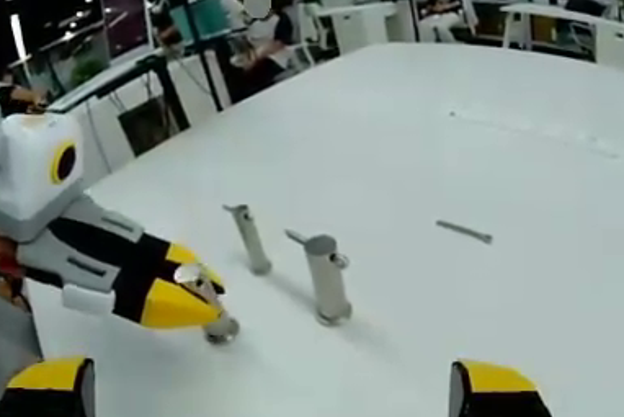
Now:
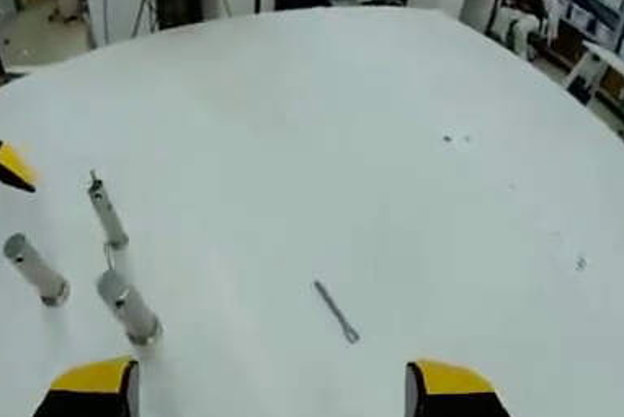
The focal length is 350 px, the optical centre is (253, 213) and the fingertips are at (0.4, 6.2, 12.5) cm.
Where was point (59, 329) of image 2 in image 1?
[252, 359]
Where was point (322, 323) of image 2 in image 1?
[461, 241]
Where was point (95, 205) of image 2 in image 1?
[241, 229]
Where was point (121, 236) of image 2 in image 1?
[265, 263]
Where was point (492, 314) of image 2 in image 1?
[557, 191]
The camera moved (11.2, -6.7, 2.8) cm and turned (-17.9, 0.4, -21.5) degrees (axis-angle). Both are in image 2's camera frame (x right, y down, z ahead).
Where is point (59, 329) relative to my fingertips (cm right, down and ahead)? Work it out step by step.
Match in image 1: (252, 359)
Lens distortion: too large to triangulate
Estimated depth ≈ 21.4 cm
Right of the camera ≈ -14.0 cm
Down from the camera ≈ 8.4 cm
Offset = (right, down, depth) - fingertips = (-14.0, 8.4, 21.4) - (0.4, 6.2, 12.5) = (-14.4, 2.2, 8.9) cm
Between the fingers? no
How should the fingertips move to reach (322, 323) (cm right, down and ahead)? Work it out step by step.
Match in image 1: (461, 241)
Lens distortion: too large to triangulate
Estimated depth ≈ 22.4 cm
Right of the camera ≈ 4.6 cm
Down from the camera ≈ 7.4 cm
Offset = (right, down, depth) - fingertips = (4.6, 7.4, 22.4) - (0.4, 6.2, 12.5) = (4.2, 1.2, 9.9) cm
Between the fingers? no
